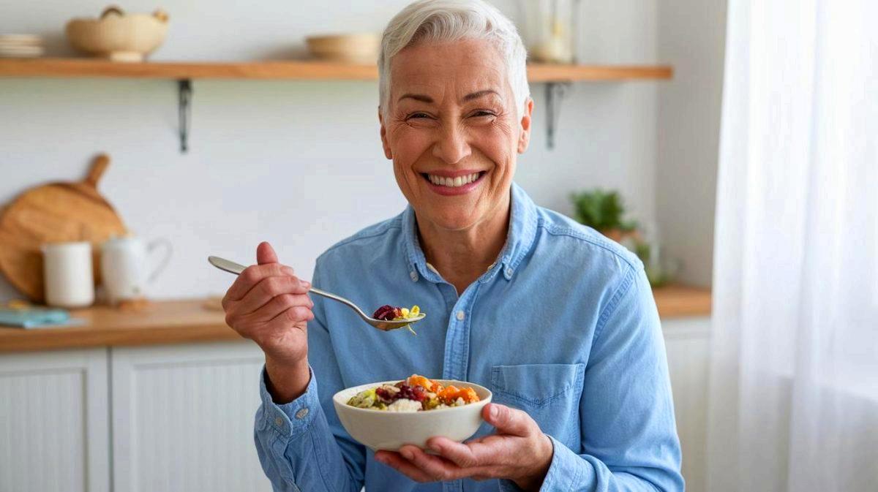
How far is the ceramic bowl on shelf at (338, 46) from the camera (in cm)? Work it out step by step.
Endpoints: (306, 48), (379, 48)
Real span ≈ 21.7 cm
Span in the image = 379 − 306 = 73 px
Focal length ≈ 1020 px
Distance from the camera = focal length × real span ÷ span in the image = 1020 × 21.7 ÷ 73 = 303.2 cm
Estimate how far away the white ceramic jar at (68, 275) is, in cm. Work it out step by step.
Endpoints: (67, 242), (67, 308)
Real span ≈ 19.0 cm
Span in the image = 308 − 242 = 66 px
Distance from the camera = focal length × real span ÷ span in the image = 1020 × 19.0 ÷ 66 = 293.6 cm
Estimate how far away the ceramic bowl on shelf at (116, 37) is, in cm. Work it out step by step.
Endpoints: (65, 28), (166, 37)
Real span ≈ 28.2 cm
Span in the image = √((166 − 65)² + (37 − 28)²) = 101 px
Distance from the camera = focal length × real span ÷ span in the image = 1020 × 28.2 ÷ 101 = 284.8 cm
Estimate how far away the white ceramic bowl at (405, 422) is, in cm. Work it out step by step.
Endpoints: (333, 405), (491, 398)
Real span ≈ 18.4 cm
Span in the image = √((491 − 333)² + (405 − 398)²) = 158 px
Distance from the camera = focal length × real span ÷ span in the image = 1020 × 18.4 ÷ 158 = 118.8 cm
